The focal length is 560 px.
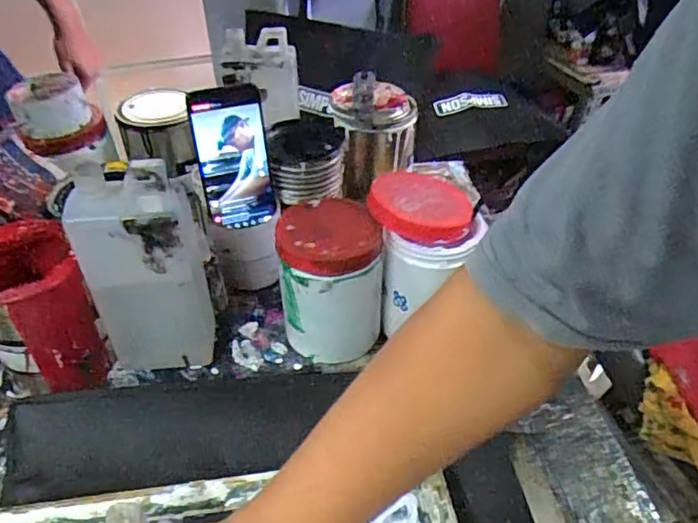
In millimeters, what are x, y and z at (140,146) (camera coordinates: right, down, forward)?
(-267, -147, 705)

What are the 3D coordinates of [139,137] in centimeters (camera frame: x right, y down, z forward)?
(-26.3, -15.6, 69.2)

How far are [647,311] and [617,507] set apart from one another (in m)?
0.283

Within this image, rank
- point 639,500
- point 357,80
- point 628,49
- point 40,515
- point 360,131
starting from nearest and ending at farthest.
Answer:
point 40,515, point 639,500, point 360,131, point 357,80, point 628,49

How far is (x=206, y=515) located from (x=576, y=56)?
79.99 inches

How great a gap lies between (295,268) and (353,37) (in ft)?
5.877

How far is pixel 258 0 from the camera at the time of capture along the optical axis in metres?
1.842

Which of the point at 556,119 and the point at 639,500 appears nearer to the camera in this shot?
the point at 639,500

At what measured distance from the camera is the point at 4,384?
55.4 centimetres

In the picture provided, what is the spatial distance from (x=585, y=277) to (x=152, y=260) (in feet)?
1.143

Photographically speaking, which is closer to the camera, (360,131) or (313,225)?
(313,225)

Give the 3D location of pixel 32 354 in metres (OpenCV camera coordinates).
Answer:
(-0.289, 0.084, 0.494)

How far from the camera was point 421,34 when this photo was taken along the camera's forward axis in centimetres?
242.3

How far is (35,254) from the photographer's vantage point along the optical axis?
52.7 cm

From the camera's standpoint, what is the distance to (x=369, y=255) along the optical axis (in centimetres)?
49.9

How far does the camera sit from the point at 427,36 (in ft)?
7.981

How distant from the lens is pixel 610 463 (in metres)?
0.513

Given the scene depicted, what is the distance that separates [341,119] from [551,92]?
1657 mm

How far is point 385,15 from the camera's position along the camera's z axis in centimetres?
212.2

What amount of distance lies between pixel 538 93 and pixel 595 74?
19.8 cm

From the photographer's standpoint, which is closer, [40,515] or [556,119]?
[40,515]

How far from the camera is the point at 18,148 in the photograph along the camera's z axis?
1.917ft

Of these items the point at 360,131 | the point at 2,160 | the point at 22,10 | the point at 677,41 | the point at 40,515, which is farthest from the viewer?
the point at 22,10
